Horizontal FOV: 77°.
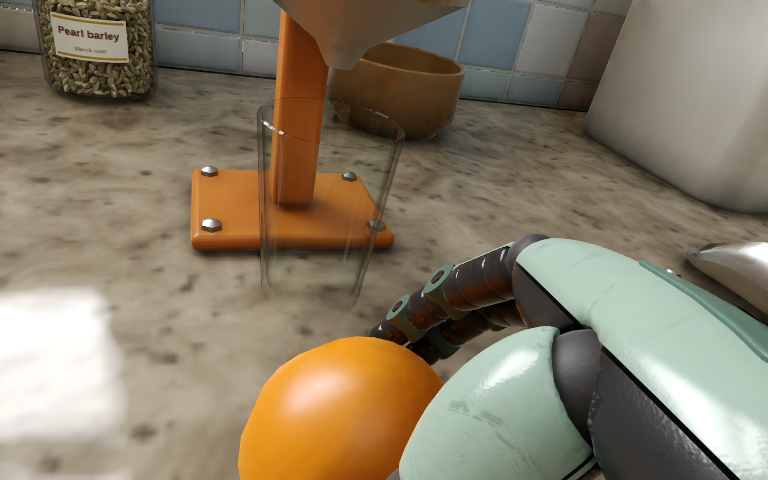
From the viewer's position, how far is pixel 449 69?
1.894 feet

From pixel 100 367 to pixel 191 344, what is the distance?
1.47 inches

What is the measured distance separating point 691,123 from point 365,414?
564mm

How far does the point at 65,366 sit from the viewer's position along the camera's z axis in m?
0.205

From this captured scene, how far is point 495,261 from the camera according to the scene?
126 mm

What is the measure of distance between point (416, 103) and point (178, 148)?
233 millimetres

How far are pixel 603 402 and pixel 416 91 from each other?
0.457 m

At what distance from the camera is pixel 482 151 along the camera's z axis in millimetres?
549

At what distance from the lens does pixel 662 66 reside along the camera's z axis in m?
0.570

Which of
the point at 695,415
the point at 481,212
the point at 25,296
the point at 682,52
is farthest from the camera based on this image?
the point at 682,52

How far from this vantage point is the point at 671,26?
55.8 centimetres

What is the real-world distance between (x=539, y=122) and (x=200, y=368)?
24.64 inches

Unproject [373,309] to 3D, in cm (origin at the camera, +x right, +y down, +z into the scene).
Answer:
(-0.6, 3.9, 27.5)

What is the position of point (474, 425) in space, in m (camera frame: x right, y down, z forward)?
(0.014, 0.029, 0.075)

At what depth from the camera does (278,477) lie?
0.403ft

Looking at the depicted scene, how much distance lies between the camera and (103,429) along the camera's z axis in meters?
0.184

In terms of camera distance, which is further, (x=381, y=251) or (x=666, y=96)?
(x=666, y=96)

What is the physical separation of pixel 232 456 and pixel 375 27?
0.565ft

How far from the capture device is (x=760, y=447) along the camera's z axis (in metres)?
0.049

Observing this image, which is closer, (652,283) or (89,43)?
(652,283)

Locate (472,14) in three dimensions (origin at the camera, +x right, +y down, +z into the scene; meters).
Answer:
(0.125, -0.319, 0.685)

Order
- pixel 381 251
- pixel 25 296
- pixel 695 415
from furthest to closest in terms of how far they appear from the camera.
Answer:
pixel 381 251
pixel 25 296
pixel 695 415

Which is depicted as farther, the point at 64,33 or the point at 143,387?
the point at 64,33
